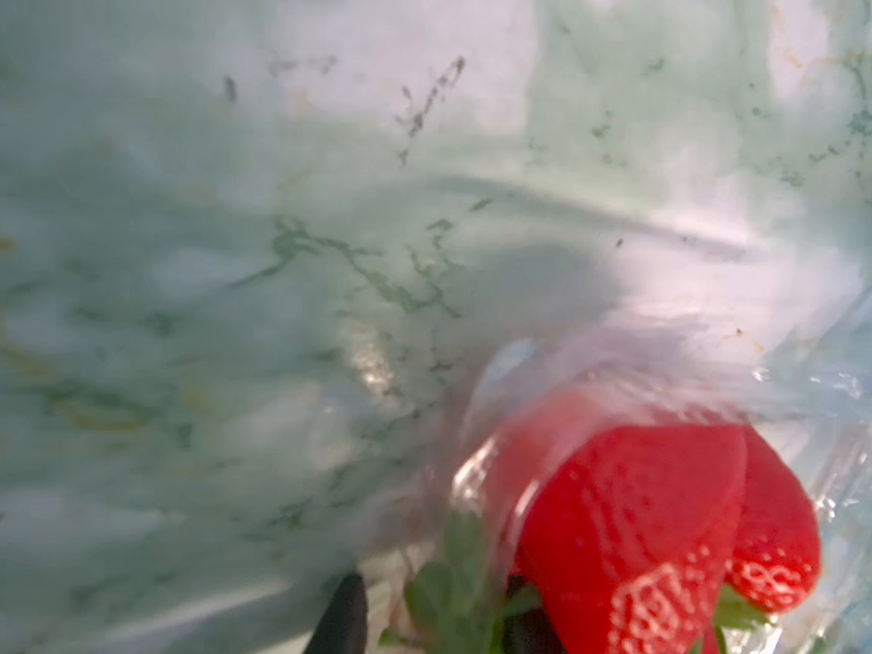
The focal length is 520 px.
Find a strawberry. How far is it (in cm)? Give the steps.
Pixel: (779, 545)
Edges: (768, 612), (785, 465)
Span in the image = √((785 − 768)² + (612 − 465)²) = 148 px
True span ≈ 3.0 cm
Distance = focal length × true span / span in the image = 520 × 3.0 / 148 = 10.5 cm
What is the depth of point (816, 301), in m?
0.142
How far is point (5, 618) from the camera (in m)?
0.068
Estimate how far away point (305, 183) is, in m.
0.066
